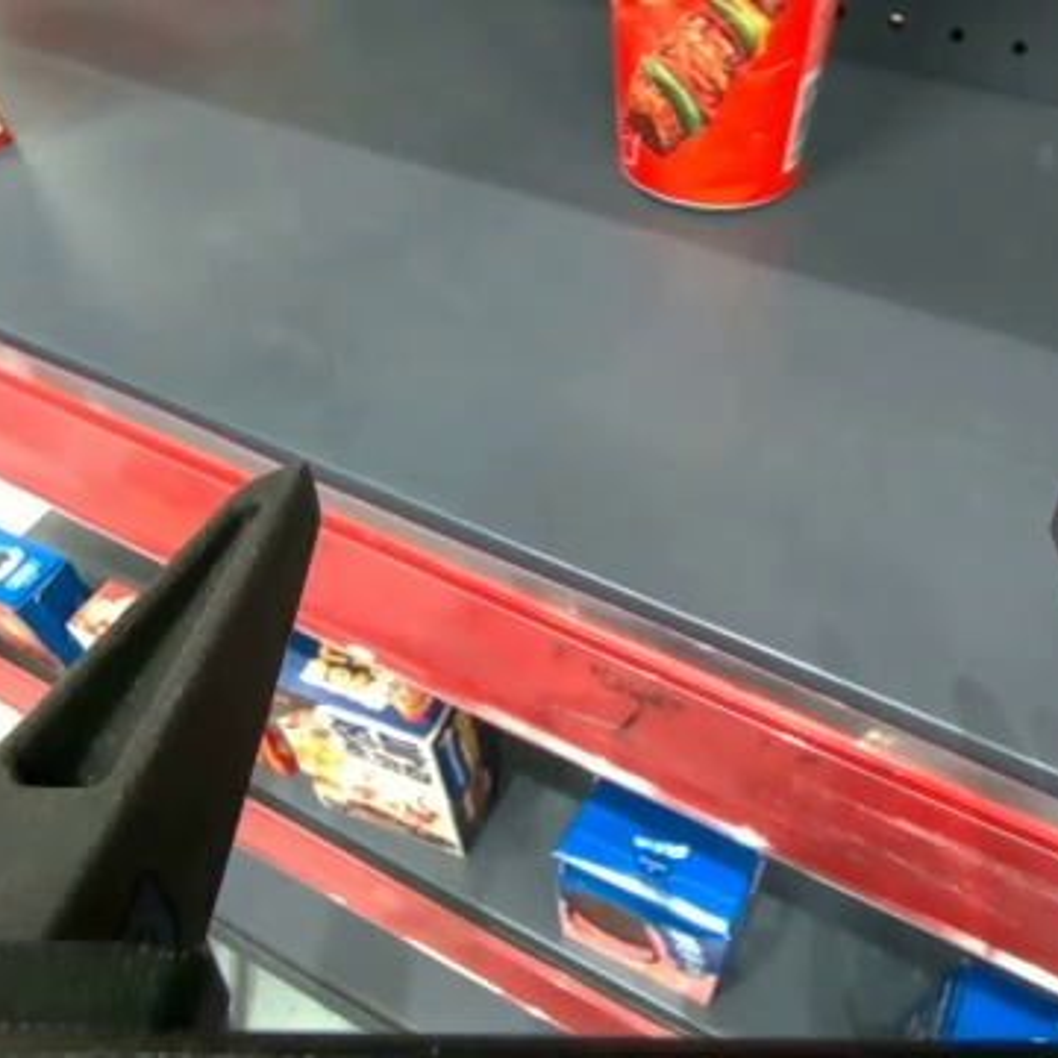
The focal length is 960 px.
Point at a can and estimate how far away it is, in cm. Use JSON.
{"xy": [718, 57], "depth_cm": 28.9}
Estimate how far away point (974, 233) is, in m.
0.321
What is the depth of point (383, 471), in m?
0.256
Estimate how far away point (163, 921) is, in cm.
8.0
